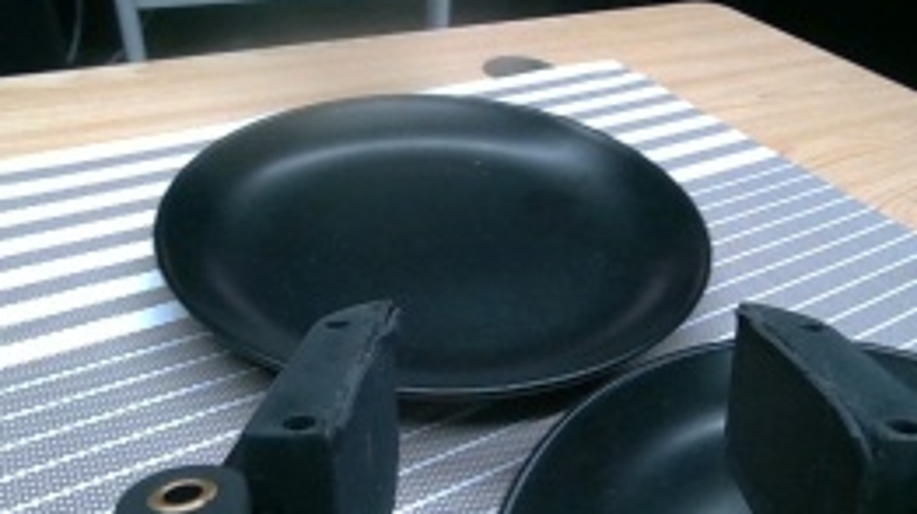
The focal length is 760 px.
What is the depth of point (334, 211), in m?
0.324
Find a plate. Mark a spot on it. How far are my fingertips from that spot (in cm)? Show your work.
Where the fingertips would meet: at (560, 334), depth ≈ 11.2 cm
Plate: at (460, 208), depth ≈ 33.6 cm
Ahead = object depth − fingertip depth = 33.6 − 11.2 = 22.4 cm
Right of the fingertips ≈ -2.4 cm
Down from the fingertips ≈ -5.2 cm
Straight-line distance = √(ahead² + right² + down²) = √(22.4² + (-2.4)² + (-5.2)²) = 23.1 cm
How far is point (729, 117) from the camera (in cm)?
46.1
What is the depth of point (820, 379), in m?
0.080
